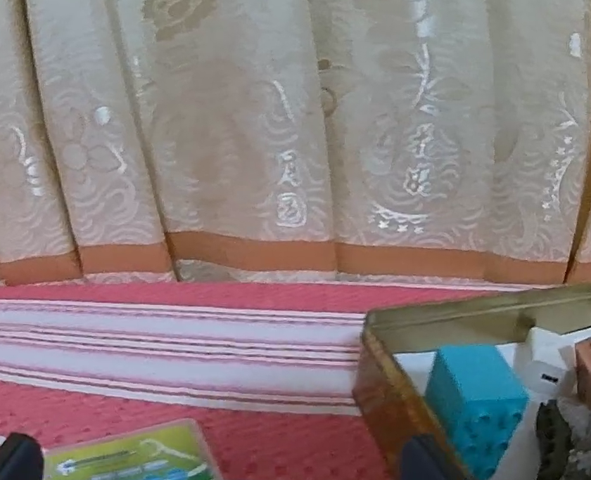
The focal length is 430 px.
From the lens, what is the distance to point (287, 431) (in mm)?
217

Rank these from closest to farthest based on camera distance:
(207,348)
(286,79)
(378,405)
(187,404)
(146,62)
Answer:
(378,405) < (187,404) < (207,348) < (286,79) < (146,62)

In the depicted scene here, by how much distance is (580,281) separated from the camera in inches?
16.42

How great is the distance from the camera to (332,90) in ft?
1.17

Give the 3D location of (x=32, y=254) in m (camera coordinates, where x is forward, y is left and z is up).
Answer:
(0.367, 0.257, -0.006)

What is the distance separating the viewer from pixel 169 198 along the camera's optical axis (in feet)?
1.28

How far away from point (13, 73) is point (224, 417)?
0.33 metres

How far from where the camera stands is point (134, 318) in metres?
0.32

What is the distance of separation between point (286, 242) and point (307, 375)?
0.15 meters

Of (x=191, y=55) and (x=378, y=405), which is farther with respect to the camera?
(x=191, y=55)

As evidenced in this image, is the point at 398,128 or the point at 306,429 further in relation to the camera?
the point at 398,128

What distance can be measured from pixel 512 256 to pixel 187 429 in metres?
0.37

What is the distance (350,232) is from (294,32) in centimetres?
18.4

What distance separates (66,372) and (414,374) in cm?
23.2

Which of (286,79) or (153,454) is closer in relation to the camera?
(153,454)

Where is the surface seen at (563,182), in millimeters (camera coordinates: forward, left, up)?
(376, -274, 70)

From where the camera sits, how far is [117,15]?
0.33m

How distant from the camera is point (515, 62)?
346mm

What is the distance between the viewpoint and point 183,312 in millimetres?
338

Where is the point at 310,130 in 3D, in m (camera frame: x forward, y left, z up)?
(0.347, -0.014, 0.090)

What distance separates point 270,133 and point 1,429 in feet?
0.96

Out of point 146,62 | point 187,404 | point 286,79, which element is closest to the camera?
point 187,404

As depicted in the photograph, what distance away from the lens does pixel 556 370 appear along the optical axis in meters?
0.24
